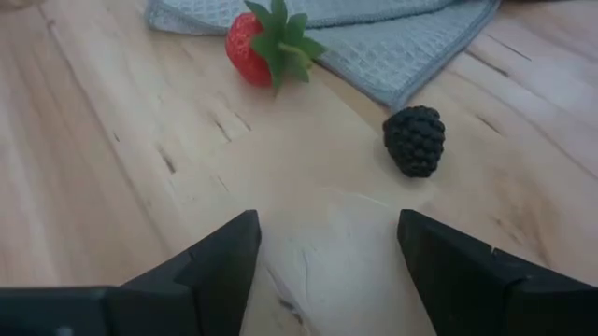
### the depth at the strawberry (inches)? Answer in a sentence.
The z-distance from the camera to the strawberry is 4.9 inches.

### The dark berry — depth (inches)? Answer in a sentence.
The camera depth at the dark berry is 4.4 inches.

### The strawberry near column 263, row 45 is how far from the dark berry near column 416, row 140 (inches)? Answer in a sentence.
The vector from the dark berry to the strawberry has a length of 2.8 inches.

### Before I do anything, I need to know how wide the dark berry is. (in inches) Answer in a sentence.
The estimated width of the dark berry is 0.8 inches.

